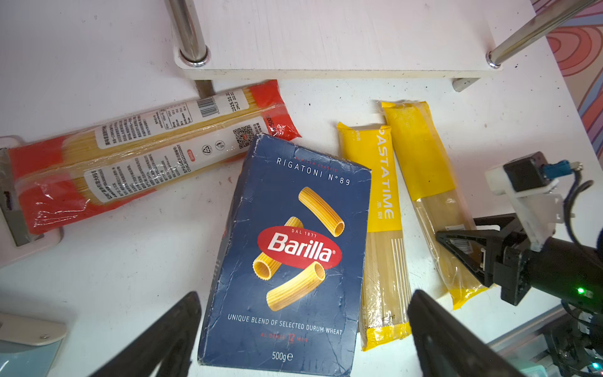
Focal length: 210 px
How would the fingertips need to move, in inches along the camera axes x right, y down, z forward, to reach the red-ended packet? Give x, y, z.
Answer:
(-8.7, -2.2, 4.4)
